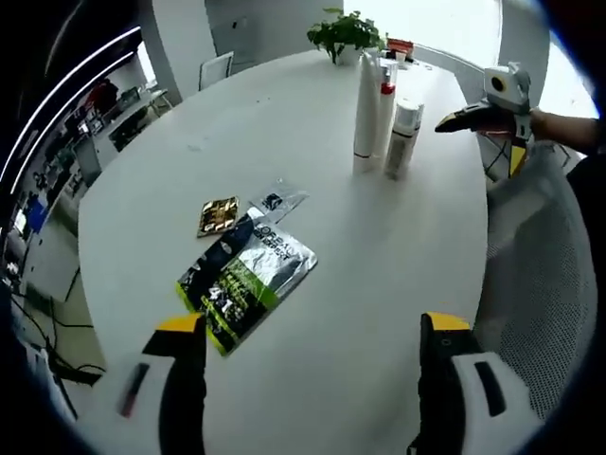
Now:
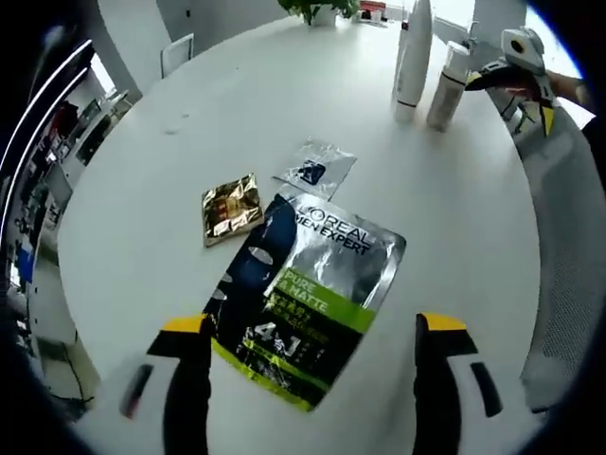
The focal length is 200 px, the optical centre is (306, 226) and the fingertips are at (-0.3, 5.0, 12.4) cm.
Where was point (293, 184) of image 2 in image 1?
[258, 208]
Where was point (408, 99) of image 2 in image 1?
[361, 151]
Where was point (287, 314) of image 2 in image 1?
[229, 285]
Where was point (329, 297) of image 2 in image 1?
[256, 281]
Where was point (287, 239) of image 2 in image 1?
[243, 240]
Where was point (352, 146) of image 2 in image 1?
[312, 186]
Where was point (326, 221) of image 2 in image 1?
[269, 234]
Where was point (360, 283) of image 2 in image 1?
[276, 277]
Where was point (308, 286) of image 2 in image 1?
[245, 271]
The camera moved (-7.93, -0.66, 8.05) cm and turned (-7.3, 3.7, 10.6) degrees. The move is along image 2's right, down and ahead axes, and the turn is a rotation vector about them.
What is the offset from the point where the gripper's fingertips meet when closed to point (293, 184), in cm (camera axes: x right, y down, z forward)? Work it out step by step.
Same point in image 1: (258, 208)
Lens distortion: small
Corrected for the turn = (258, 208) rotated by (7.3, -3.7, -10.6) degrees = (238, 192)
Disparity in x = 238 - 293 = -55 px
Pixels from centre = 238 - 306 = -68 px
Depth = (focal length * move right - pixels from centre * move ahead) / disparity = (200 * (-7.93) - (-68) * 8.05) / (-55) = (-1586 - (-547.4)) / (-55) = -1038.6 / (-55) = 18.9 cm
Right of the camera = (x - centre x) * depth / focal length = (293 - 306) * 18.9 / 200 = -1.2 cm
Down from the camera = (y - centre y) * depth / focal length = (184 - 226) * 18.9 / 200 = -4.0 cm
From the fingertips = (right, down, depth) - fingertips = (-1.2, -4.0, 18.9) - (-0.3, 5.0, 12.4) = (-0.9, -9.0, 6.5) cm
Is that point where the fingertips would close? no
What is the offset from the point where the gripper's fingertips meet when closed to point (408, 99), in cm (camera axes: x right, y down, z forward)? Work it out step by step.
Same point in image 1: (361, 151)
Lens distortion: too large to triangulate
Depth by eye ≈ 17.0 cm
Right of the camera ≈ 11.5 cm
Down from the camera ≈ -14.4 cm
From the fingertips = (right, down, depth) - fingertips = (11.5, -14.4, 17.0) - (-0.3, 5.0, 12.4) = (11.8, -19.4, 4.6) cm
Is that point where the fingertips would close? no
